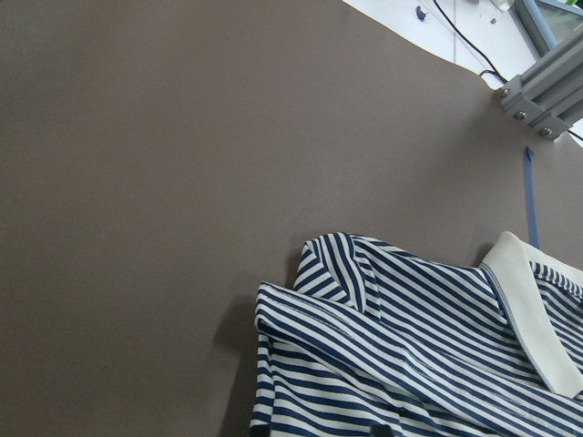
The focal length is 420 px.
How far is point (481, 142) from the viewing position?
0.367 metres

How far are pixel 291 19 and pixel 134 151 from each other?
180 mm

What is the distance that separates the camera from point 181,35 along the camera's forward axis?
0.905 feet

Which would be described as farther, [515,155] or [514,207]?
[515,155]

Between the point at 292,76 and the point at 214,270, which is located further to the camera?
the point at 292,76

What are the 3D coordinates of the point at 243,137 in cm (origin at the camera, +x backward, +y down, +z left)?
(-26.1, -5.2, 3.0)

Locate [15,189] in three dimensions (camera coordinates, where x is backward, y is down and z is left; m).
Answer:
(-0.193, -0.014, 0.126)

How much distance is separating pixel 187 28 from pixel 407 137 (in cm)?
17.7

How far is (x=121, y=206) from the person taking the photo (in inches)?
8.30

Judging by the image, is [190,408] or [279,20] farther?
[279,20]

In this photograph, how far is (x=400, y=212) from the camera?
0.956 feet

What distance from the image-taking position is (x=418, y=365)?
0.224 meters

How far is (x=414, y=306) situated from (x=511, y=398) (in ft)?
0.251

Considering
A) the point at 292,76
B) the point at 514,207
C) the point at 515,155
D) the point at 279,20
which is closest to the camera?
the point at 292,76

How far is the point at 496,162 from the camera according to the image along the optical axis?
1.196ft

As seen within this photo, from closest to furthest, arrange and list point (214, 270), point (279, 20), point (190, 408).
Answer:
point (190, 408)
point (214, 270)
point (279, 20)

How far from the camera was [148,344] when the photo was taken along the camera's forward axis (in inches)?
7.43

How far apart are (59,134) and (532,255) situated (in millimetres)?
323

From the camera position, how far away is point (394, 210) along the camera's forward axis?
0.950 feet

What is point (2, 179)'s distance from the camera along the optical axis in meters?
0.192

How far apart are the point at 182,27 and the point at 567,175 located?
36.8 centimetres

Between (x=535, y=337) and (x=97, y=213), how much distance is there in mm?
283

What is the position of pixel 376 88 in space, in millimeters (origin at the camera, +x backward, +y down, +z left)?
(-338, -106, -68)
